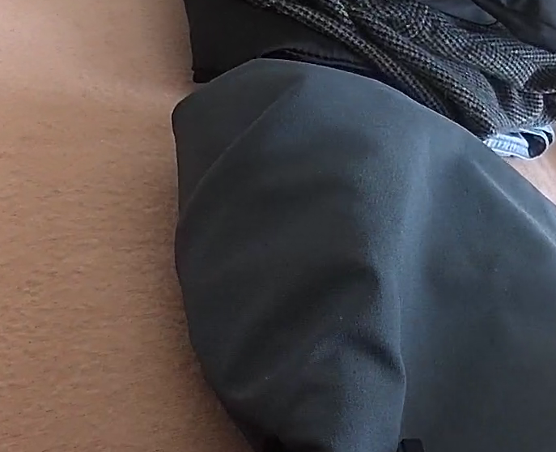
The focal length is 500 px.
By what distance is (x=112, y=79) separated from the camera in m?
0.170

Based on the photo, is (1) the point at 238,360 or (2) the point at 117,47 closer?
(1) the point at 238,360

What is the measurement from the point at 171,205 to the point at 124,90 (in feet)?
0.175

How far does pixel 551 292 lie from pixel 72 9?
0.704 feet

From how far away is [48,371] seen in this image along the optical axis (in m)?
0.103

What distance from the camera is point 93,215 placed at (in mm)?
134

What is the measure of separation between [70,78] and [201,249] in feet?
0.301

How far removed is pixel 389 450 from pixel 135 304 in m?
0.073

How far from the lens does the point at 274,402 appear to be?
98 mm

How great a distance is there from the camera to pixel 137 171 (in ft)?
0.495

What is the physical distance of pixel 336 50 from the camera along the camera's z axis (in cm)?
19.0

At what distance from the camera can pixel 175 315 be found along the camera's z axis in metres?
0.127

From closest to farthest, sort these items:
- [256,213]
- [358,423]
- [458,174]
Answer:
[358,423]
[256,213]
[458,174]

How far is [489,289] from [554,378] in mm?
35

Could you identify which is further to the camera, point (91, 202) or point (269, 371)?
point (91, 202)

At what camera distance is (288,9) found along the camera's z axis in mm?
183

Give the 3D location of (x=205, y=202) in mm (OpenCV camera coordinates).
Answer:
(-18, -6, 122)

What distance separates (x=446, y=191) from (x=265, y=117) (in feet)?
0.184

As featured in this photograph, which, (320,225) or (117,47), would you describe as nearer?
(320,225)

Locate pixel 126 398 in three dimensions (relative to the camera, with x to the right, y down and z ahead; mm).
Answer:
(-37, 39, 108)

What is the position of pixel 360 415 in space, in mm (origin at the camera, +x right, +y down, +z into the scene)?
(16, 38, 94)

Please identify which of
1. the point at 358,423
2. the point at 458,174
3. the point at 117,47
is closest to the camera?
the point at 358,423

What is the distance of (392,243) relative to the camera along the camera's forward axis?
0.355 ft
